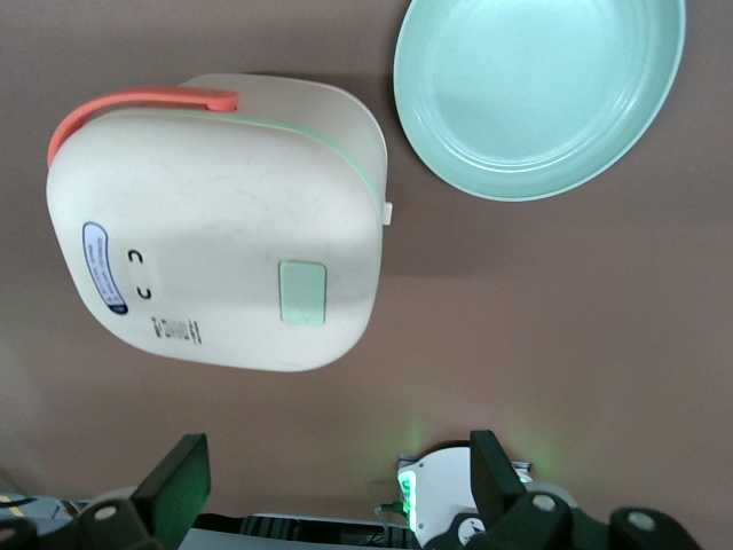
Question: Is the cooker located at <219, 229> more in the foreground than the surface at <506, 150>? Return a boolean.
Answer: True

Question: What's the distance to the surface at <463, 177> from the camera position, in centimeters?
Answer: 37.6

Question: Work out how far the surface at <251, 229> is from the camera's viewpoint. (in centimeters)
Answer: 22.7

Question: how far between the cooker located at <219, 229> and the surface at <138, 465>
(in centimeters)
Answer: 66.9

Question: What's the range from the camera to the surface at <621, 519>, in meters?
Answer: 0.089

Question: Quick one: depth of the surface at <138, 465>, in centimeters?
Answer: 71.9

